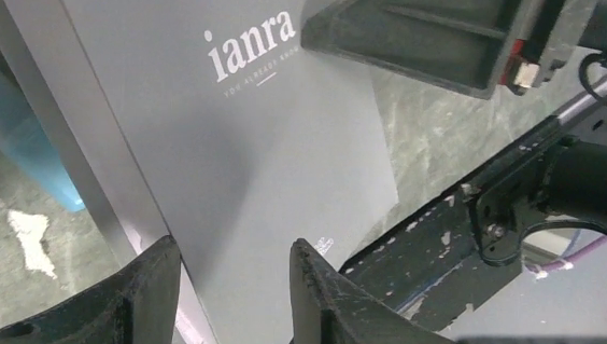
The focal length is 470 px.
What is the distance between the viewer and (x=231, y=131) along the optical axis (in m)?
0.173

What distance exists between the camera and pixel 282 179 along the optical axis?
199 millimetres

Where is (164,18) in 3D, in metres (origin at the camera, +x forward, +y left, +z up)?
(0.145, 0.044, 0.048)

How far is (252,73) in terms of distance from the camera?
0.181m

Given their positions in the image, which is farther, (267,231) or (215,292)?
(267,231)

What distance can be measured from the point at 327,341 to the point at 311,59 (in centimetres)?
15.7

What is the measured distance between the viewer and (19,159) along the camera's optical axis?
0.616 feet

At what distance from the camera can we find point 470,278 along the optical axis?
404mm

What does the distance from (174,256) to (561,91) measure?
391 mm

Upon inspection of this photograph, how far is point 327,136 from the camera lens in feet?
0.737

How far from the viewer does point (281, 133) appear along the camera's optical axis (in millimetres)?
196

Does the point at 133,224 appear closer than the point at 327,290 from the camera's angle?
No

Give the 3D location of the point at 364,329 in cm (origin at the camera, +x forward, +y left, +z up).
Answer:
(7.7, -1.0, -2.6)

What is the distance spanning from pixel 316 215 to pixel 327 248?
2.1 centimetres

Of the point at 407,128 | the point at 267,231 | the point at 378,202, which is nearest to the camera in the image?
the point at 267,231

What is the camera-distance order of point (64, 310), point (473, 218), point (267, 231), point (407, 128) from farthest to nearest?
point (473, 218)
point (407, 128)
point (267, 231)
point (64, 310)

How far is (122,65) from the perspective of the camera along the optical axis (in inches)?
5.20

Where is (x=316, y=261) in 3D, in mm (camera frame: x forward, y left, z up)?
(116, -3, -22)

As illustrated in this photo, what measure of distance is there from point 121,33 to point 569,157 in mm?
373

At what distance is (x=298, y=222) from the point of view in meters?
0.210

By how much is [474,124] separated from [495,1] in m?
0.186

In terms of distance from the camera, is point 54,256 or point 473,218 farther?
point 473,218

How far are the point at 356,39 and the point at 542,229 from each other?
30.1 centimetres
